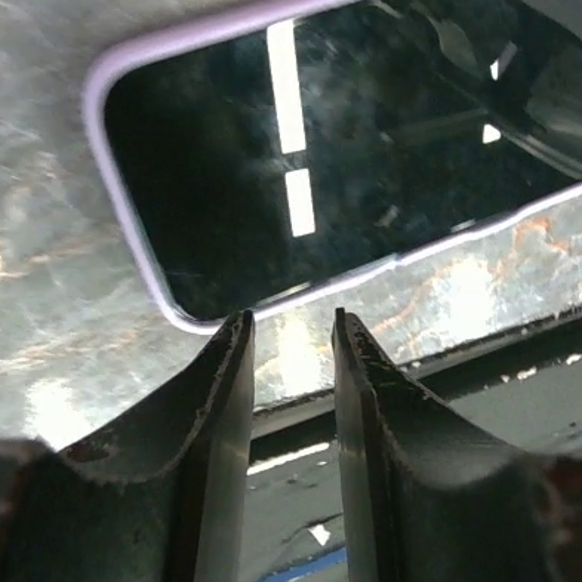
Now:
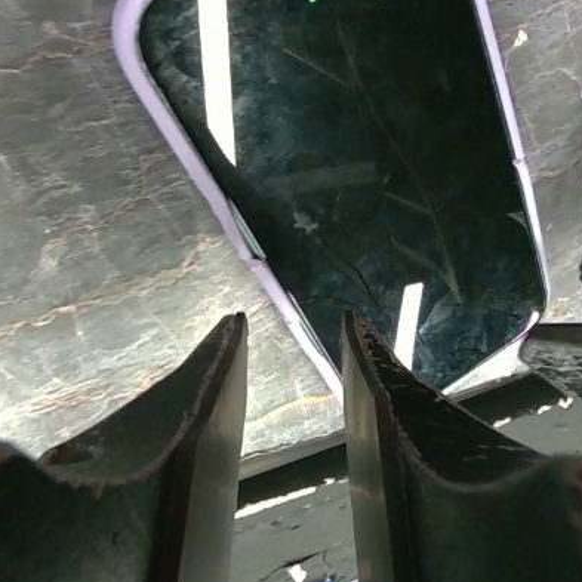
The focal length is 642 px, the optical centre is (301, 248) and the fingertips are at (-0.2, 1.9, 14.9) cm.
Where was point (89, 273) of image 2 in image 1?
[58, 222]
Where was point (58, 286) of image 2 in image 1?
[29, 236]
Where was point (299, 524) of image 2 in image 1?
[316, 483]
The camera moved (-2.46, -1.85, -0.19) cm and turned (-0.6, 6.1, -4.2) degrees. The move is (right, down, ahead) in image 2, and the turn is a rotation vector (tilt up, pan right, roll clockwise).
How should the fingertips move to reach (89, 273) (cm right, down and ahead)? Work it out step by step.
In image 1: (58, 222)
Lens distortion: small
With the camera's turn undone = (58, 222) rotated by (0.6, -6.1, 4.2) degrees = (-21, 193)
Parallax in x = -21 − 89 = -110 px
Pixels from centre = -21 − 301 = -322 px
Depth = (focal length × move right − pixels from centre × move ahead) ÷ parallax = (642 × (-2.46) − (-322) × (-0.19)) ÷ (-110) = (-1579.32 − 61.18) ÷ (-110) = -1640.5 ÷ (-110) = 14.9 cm
Right of the camera = (x − centre x) × depth ÷ focal length = (89 − 301) × 14.9 ÷ 642 = -4.9 cm
Down from the camera = (y − centre y) × depth ÷ focal length = (273 − 248) × 14.9 ÷ 642 = 0.6 cm
From the fingertips = (right, down, depth) − fingertips = (-4.9, 0.6, 14.9) − (-0.2, 1.9, 14.9) = (-4.7, -1.3, 0.0) cm
Between the fingers? maybe
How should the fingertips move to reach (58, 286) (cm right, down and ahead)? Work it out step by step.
In image 1: (29, 236)
Lens distortion: small
With the camera's turn undone = (29, 236) rotated by (0.6, -6.1, 4.2) degrees = (-54, 205)
Parallax in x = -54 − 58 = -112 px
Pixels from centre = -54 − 301 = -355 px
Depth = (focal length × move right − pixels from centre × move ahead) ÷ parallax = (642 × (-2.46) − (-355) × (-0.19)) ÷ (-112) = (-1579.32 − 67.45) ÷ (-112) = -1646.77 ÷ (-112) = 14.7 cm
Right of the camera = (x − centre x) × depth ÷ focal length = (58 − 301) × 14.7 ÷ 642 = -5.6 cm
Down from the camera = (y − centre y) × depth ÷ focal length = (286 − 248) × 14.7 ÷ 642 = 0.9 cm
From the fingertips = (right, down, depth) − fingertips = (-5.6, 0.9, 14.7) − (-0.2, 1.9, 14.9) = (-5.4, -1.0, -0.2) cm
Between the fingers? no
